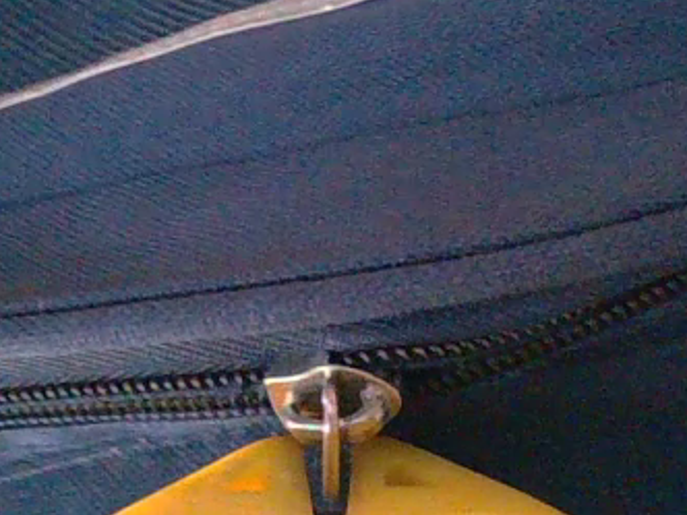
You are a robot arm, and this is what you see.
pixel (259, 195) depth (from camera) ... 11.4 centimetres.
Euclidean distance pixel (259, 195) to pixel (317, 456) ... 4.1 centimetres.
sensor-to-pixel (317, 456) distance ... 8.6 centimetres.
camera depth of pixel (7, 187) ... 13.1 centimetres.
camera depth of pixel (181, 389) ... 10.9 centimetres.
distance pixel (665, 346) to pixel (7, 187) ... 10.3 centimetres.
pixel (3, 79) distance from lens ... 14.7 centimetres.
